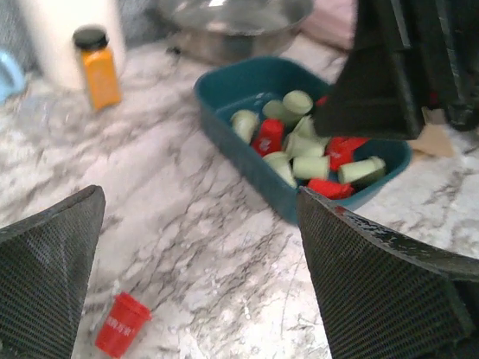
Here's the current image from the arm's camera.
Input: Please estimate how far the red pod located at column 266, row 143 lies ahead of the gripper tips along its pointing axis. I need it in millimetres. Reply in plain English.
Output: Approx. 186 millimetres.
Input: gripper has to go right for the red pod located at column 266, row 143?
Output: yes
